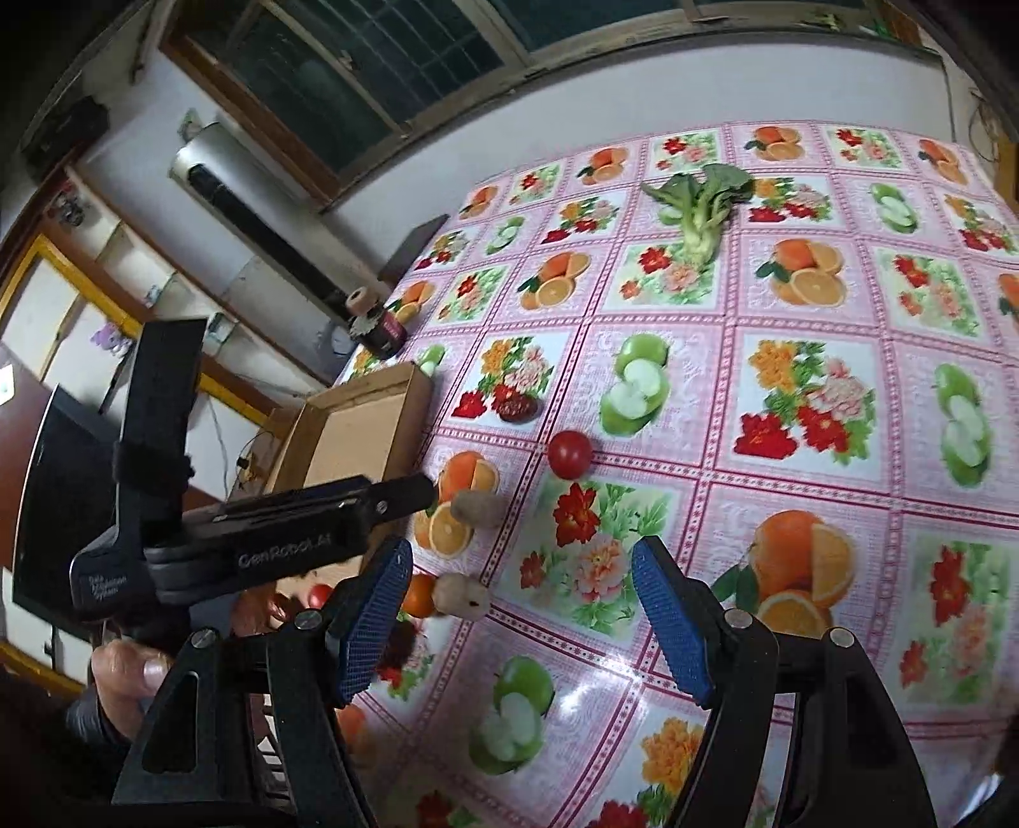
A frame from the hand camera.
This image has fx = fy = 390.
Prompt: The red fruit @ (570, 453) — depth?
(A) 25 centimetres
(B) 35 centimetres
Response: A

Prompt: With the gripper opened to 1.9 centimetres, will the red fruit @ (570, 453) fit between the fingers?
(A) No
(B) Yes
Response: A

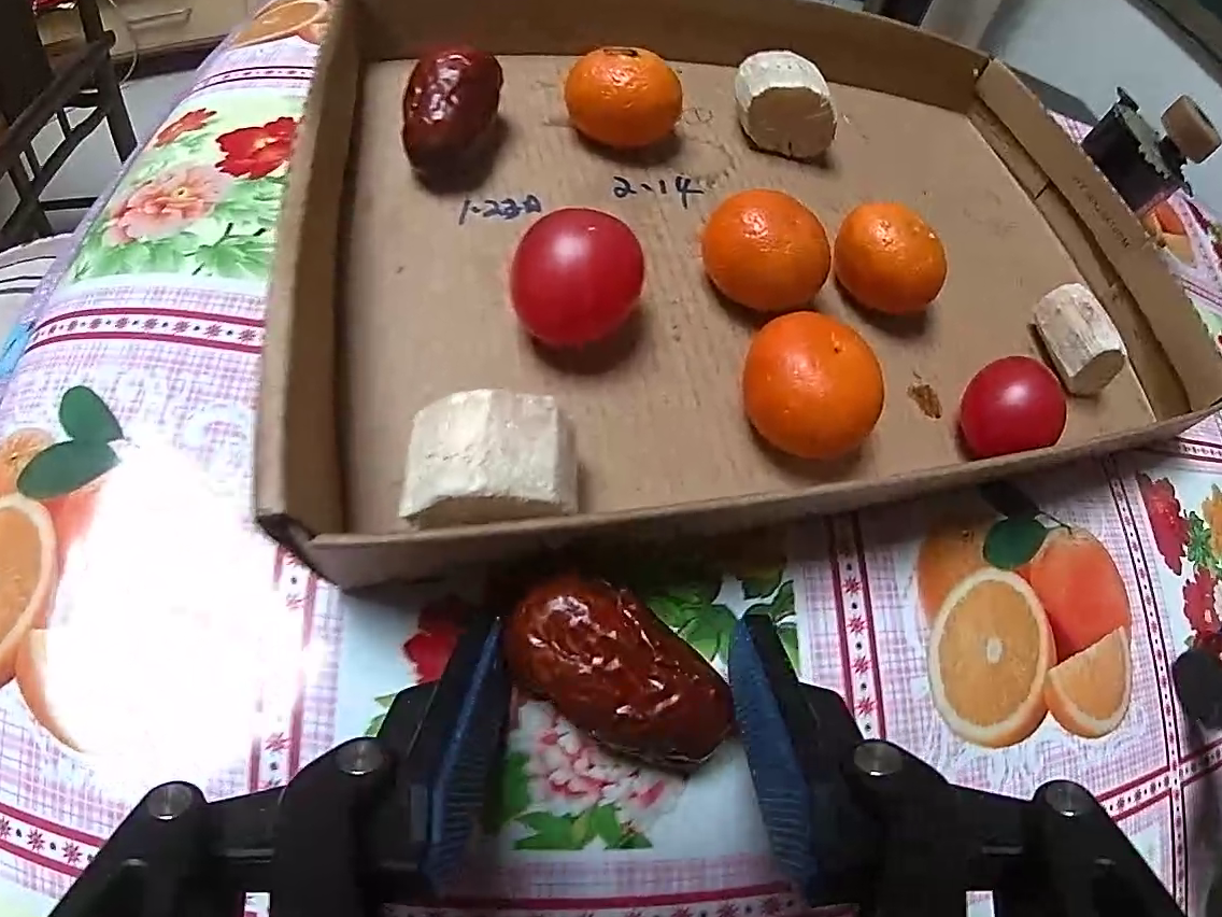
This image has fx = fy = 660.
Prompt: The table @ (165, 618) — depth?
(A) 11 centimetres
(B) 23 centimetres
(C) 47 centimetres
(D) 5 centimetres
Response: A

Prompt: With the gripper opened to 5 centimetres, will the big wrinkled date @ (622, 699) fit between the fingers?
(A) No
(B) Yes
Response: B

